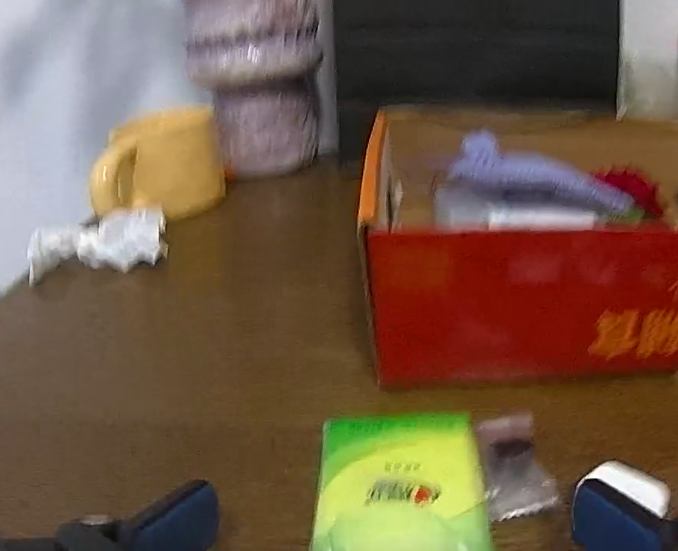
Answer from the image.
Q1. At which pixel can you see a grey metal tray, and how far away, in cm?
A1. This image doesn't seem to have a grey metal tray in it.

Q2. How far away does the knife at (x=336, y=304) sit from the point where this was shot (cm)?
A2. I can't spot any knife.

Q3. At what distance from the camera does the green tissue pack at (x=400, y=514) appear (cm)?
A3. roughly 14.8 cm

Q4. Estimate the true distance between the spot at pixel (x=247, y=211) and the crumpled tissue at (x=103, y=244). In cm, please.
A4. roughly 12.0 cm

